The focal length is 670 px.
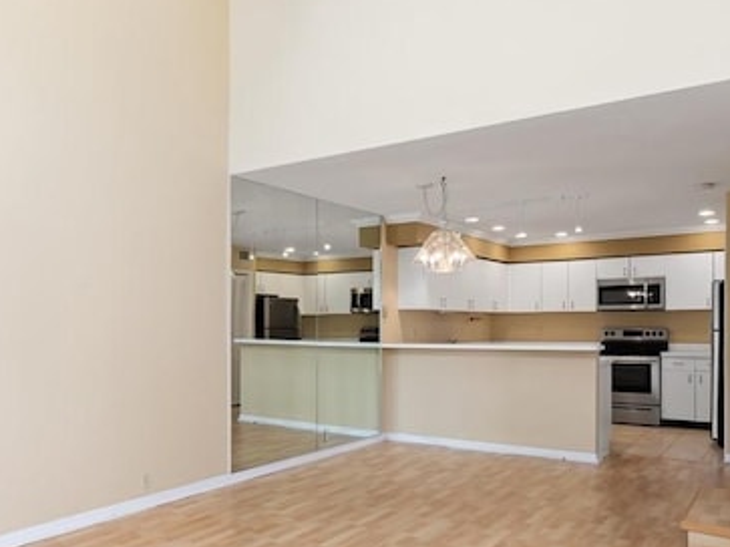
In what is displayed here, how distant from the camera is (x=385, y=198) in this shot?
6.82 m

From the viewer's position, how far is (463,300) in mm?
8848

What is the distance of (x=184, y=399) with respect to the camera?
490 cm

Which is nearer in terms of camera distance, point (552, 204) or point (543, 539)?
point (543, 539)

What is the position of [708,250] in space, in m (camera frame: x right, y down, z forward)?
(4.21, -0.27, 8.91)

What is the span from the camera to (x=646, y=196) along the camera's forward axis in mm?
6887

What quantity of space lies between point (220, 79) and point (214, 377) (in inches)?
94.8

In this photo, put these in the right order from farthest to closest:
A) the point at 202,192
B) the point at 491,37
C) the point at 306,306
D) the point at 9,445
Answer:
the point at 306,306, the point at 202,192, the point at 491,37, the point at 9,445

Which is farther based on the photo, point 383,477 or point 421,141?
point 383,477

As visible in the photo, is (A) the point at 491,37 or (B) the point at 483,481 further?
(B) the point at 483,481

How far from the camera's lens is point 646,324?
9.59 m

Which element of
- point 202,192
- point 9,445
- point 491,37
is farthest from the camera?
point 202,192

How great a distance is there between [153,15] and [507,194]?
3657 millimetres

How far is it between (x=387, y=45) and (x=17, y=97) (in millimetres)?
2444

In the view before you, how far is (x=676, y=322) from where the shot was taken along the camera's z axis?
947 cm

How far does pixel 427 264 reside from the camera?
5961 millimetres

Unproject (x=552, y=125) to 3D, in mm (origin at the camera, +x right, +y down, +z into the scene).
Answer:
(1146, -917, 4408)

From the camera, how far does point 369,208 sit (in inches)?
289

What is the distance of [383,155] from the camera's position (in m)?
5.02

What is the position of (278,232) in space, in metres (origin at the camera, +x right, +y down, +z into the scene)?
(-0.81, -0.37, 6.11)

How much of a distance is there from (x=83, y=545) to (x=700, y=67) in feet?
14.1

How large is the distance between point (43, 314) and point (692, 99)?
3950mm

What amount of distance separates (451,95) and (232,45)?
2.08 metres
